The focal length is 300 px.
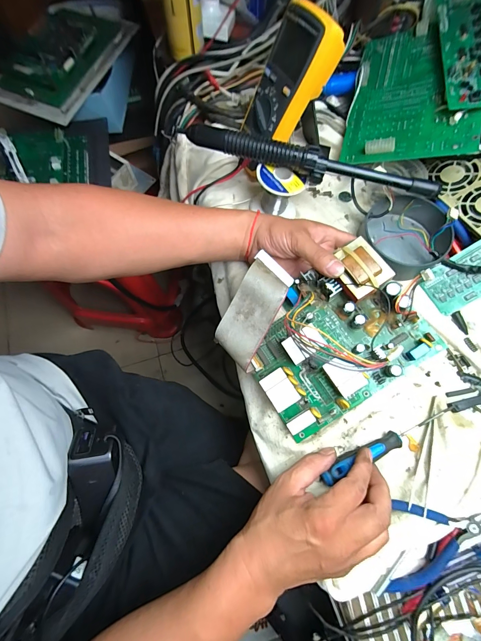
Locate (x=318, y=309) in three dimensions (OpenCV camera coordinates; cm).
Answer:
(9.3, -1.4, 35.2)

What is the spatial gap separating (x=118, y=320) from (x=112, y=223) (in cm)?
69.0

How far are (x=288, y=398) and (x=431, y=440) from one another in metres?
0.159

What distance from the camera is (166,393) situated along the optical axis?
1.517 feet

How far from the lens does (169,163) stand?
0.503 metres

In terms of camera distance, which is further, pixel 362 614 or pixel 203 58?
pixel 203 58

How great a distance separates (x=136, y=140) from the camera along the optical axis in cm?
77.9

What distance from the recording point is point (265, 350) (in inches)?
14.01

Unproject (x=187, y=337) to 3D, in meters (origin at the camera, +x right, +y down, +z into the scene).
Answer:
(-0.187, 0.059, 1.041)

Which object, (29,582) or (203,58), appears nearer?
(29,582)

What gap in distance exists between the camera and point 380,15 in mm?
447

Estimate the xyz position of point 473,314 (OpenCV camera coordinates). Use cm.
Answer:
(29.3, -0.7, 37.2)

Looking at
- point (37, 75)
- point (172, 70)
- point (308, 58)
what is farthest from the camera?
point (37, 75)

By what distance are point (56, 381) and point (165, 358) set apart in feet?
2.034

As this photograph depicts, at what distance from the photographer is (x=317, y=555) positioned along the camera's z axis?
24.6 centimetres

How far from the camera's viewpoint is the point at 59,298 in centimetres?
97.2

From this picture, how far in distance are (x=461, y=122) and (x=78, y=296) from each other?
102.9 cm

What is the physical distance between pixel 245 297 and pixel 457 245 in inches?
11.20

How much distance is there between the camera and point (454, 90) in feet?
1.177

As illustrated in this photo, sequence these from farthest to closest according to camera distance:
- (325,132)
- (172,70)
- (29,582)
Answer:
(172,70)
(325,132)
(29,582)

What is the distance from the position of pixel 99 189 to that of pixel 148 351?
2.612 ft

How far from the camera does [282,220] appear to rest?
0.347 meters

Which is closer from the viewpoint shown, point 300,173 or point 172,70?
point 300,173
